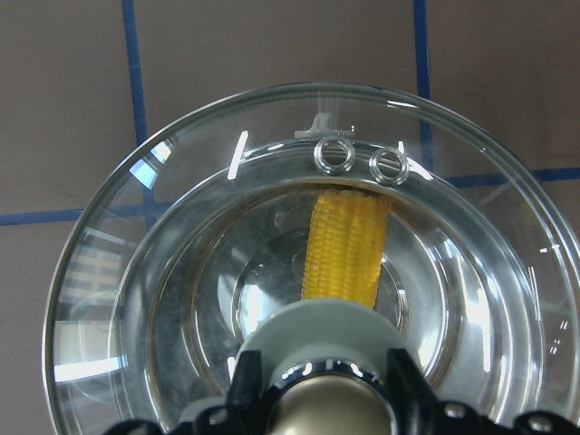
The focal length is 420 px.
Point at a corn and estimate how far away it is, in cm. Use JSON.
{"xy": [347, 235], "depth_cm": 26.4}
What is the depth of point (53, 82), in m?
0.360
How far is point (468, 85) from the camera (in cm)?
34.3
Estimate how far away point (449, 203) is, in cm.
22.2
